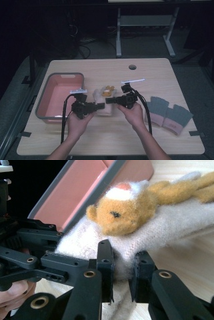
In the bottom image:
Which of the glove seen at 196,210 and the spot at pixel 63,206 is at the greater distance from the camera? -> the spot at pixel 63,206
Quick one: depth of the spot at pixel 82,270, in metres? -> 0.089 metres
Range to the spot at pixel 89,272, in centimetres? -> 6.7 centimetres
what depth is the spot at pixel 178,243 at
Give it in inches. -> 7.8 inches
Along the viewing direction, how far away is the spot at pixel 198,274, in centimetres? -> 17.0 centimetres
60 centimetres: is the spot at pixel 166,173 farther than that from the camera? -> no
